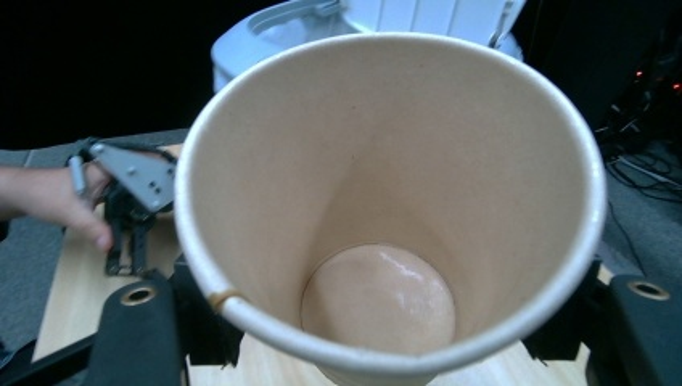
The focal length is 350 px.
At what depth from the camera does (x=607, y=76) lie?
1313mm

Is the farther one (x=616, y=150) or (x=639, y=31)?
(x=616, y=150)

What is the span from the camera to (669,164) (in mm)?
1631

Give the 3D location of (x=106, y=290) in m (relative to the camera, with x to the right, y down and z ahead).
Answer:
(-0.246, 0.103, 0.366)

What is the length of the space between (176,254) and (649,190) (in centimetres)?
189.7

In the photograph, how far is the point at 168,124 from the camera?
1.48 metres

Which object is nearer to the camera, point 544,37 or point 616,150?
point 544,37

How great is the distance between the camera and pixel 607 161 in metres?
1.63

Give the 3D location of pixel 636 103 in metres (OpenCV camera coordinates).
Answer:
(1.271, -0.383, 1.492)

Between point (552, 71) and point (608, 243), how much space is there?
27.75 inches

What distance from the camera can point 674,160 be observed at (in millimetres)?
1656

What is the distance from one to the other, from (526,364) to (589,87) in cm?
141.3

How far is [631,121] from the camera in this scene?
154.4 centimetres

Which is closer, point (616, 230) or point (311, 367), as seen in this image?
point (311, 367)

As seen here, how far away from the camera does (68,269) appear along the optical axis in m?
0.38

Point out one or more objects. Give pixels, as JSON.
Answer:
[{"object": "cup", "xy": [386, 200]}]

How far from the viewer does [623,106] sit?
1.49m

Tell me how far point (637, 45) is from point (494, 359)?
4.736ft
